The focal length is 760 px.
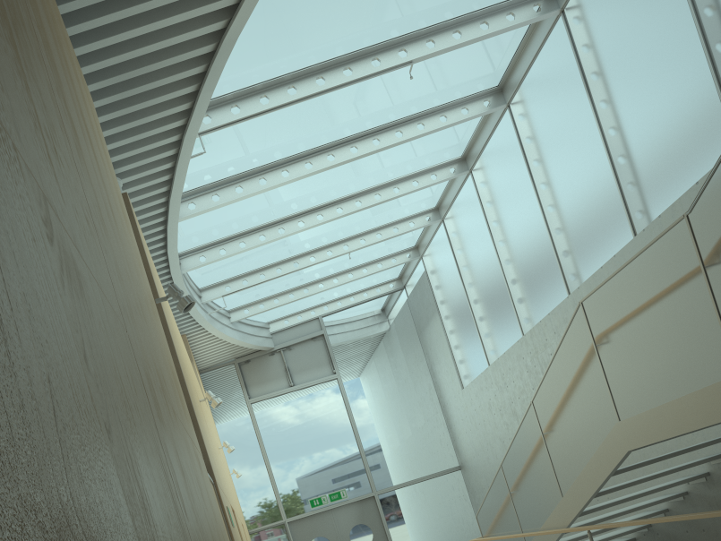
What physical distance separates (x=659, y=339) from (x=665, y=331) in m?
0.10

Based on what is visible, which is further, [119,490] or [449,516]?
[449,516]

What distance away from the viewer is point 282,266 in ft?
43.8

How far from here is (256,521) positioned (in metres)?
15.0

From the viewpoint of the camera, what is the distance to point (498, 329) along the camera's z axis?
12.5 metres

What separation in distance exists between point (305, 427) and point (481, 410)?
391cm

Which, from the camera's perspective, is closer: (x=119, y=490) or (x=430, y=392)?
(x=119, y=490)

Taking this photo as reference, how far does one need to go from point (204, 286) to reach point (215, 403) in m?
5.63

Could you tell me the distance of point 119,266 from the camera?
7.82ft

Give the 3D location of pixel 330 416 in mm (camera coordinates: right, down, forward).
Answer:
(-621, 2946, 15952)

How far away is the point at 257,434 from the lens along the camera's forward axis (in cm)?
1560

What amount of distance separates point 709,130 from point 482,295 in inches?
234

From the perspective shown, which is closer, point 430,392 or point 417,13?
point 417,13

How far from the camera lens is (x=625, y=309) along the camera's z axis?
5777mm

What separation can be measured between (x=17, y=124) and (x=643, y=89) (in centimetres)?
760

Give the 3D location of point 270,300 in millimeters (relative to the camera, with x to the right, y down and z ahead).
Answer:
(-1702, 543, 14901)

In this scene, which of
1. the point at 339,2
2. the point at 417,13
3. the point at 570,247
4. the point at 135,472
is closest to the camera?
the point at 135,472

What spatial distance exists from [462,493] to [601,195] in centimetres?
854

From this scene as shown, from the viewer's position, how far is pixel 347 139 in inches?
405

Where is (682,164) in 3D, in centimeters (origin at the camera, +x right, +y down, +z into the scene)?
(285, -86, 760)

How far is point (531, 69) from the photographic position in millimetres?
10066

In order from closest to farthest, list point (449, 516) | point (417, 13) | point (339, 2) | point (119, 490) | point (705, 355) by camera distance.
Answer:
point (119, 490) → point (705, 355) → point (339, 2) → point (417, 13) → point (449, 516)

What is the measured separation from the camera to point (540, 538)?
806 centimetres
